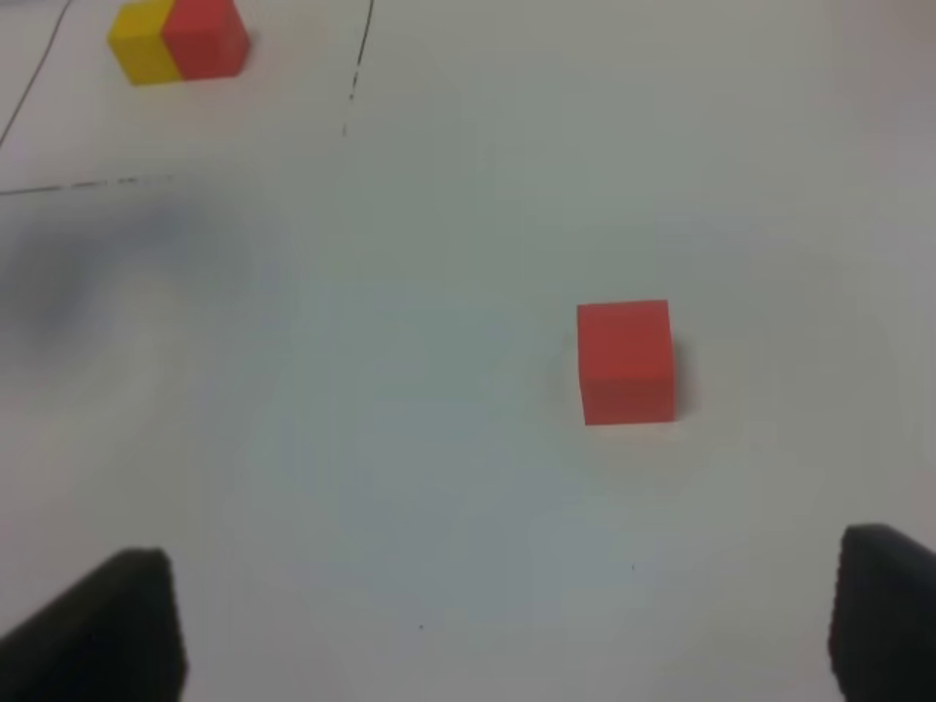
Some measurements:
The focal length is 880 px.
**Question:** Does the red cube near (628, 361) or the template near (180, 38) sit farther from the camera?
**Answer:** template

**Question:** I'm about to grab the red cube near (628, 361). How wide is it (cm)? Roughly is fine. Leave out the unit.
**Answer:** 4

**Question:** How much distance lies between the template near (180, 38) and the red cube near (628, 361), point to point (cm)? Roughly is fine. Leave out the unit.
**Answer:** 36

